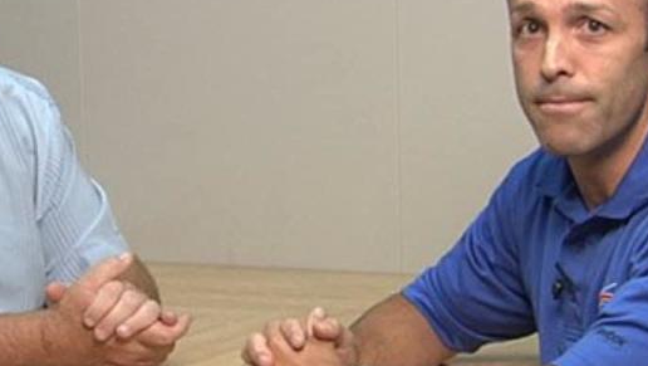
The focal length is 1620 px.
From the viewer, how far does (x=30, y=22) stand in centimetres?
400

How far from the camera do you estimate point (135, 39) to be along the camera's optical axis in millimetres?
3876

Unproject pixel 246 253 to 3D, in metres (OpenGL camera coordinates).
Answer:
(-0.18, -0.17, -3.79)

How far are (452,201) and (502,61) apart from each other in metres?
0.33

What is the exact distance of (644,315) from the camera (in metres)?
1.78

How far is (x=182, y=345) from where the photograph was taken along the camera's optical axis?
7.79ft

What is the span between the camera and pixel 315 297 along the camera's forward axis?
9.57 ft

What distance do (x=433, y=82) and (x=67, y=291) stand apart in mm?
1542

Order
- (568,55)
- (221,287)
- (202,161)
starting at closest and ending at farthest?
(568,55) → (221,287) → (202,161)

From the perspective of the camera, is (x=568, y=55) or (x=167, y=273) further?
(x=167, y=273)

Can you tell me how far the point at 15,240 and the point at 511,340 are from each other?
2.48ft

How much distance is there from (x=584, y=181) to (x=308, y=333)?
0.39 metres

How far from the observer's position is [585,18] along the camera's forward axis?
1.95m

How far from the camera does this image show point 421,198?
3542 mm

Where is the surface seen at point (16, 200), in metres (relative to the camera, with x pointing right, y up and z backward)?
(-0.47, -0.03, -2.45)

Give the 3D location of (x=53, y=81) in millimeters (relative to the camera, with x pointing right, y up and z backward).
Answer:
(-673, 253, -3991)

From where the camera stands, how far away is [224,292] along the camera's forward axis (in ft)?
10.2

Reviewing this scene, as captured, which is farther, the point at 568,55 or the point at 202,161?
the point at 202,161

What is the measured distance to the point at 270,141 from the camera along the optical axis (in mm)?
3726

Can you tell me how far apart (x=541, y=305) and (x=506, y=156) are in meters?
1.33

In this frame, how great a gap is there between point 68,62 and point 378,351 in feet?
6.48

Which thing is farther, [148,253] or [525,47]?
[148,253]

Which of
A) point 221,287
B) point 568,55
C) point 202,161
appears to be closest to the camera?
point 568,55
